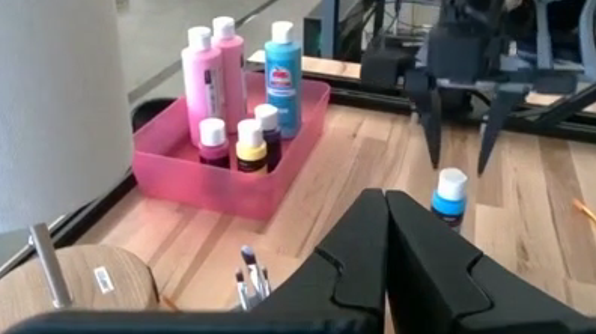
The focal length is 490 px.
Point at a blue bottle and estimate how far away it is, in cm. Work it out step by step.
Pixel: (282, 50)
Edges: (283, 21), (283, 137)
Span in pixels = 137 - 21 = 116 px
Real span: about 15.8 cm
Depth = focal length * real span / span in pixels = 490 * 15.8 / 116 = 66.7 cm
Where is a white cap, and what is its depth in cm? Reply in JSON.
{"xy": [452, 179], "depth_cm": 46.8}
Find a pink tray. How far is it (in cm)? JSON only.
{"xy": [178, 179], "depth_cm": 55.0}
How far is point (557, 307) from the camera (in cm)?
6.0
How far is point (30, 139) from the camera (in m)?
0.26
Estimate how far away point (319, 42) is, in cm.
218.8
